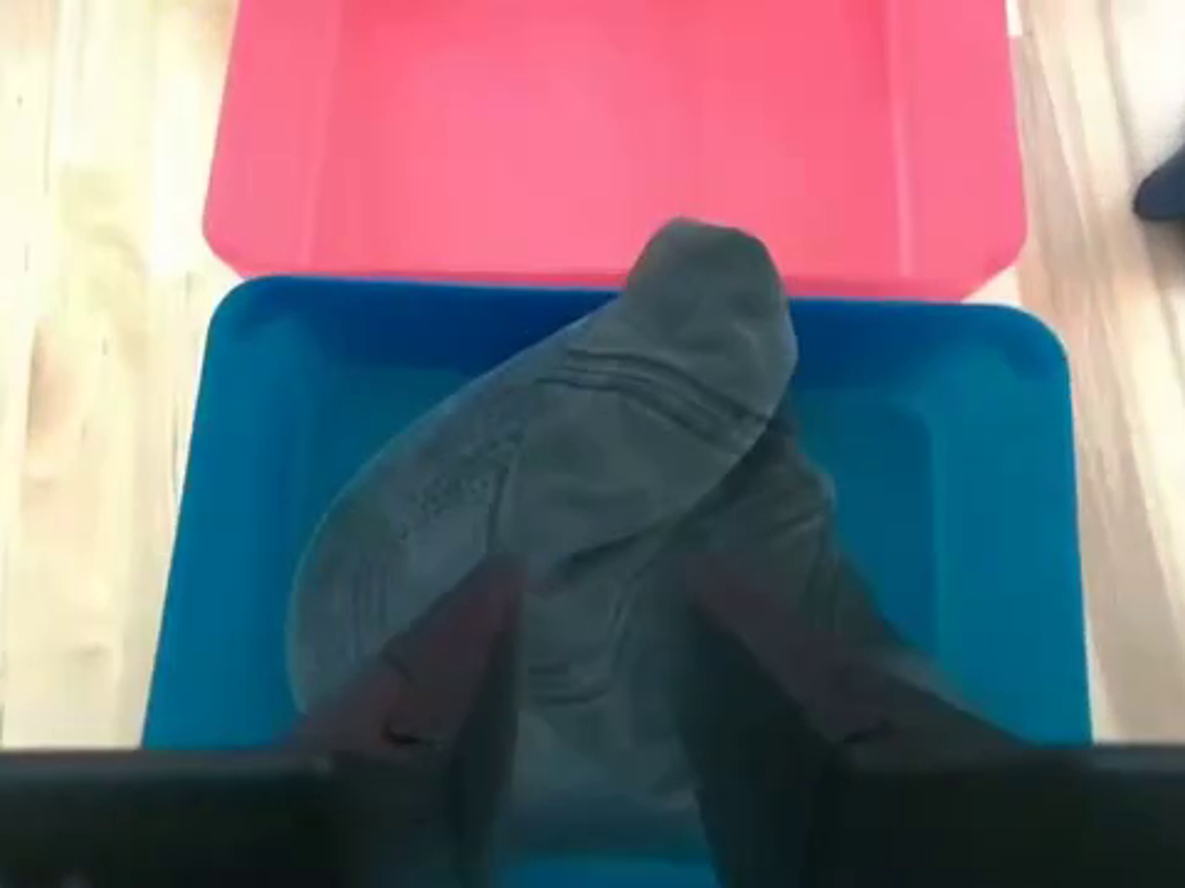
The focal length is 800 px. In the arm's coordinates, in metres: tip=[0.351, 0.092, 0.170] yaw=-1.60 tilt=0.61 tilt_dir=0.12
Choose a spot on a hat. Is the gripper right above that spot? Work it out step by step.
Hat: pixel (554, 494)
Going straight down, the gripper lands at: (598, 593)
Error right in the image ≈ -0.007 m
Error up in the image ≈ 0.016 m
Image right, in the arm's axes = (cos(yaw), sin(yaw)) = (cos(-1.60), sin(-1.60)) = (-0.029, -1.000)
Image up, in the arm's axes = (-sin(yaw), cos(yaw)) = (1.000, -0.029)
Move = error right * image right + error up * image up = -0.007 * (-0.029, -1.000) + 0.016 * (1.000, -0.029) = (0.016, 0.007) m
Target = tip + move = (0.351, 0.092) + (0.016, 0.007) = (0.367, 0.099) m
Distance to move = sqrt(0.016^2 + 0.007^2) = 0.017 m
Lined up (within 0.02 m)? 0.017 < 0.02, so yes
